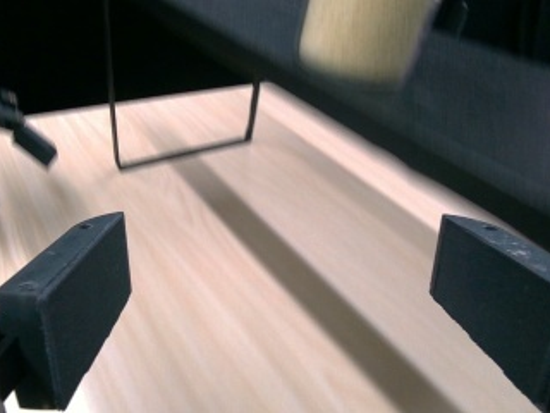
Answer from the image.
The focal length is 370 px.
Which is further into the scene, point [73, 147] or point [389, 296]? point [73, 147]
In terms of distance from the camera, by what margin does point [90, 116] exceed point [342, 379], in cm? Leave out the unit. 22.4
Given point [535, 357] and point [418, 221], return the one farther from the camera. point [418, 221]
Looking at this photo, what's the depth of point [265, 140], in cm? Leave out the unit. 57.5
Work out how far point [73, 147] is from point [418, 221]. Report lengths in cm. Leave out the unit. 44.6
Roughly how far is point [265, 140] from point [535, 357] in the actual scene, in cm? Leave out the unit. 52.2
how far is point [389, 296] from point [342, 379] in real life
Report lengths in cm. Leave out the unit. 11.4
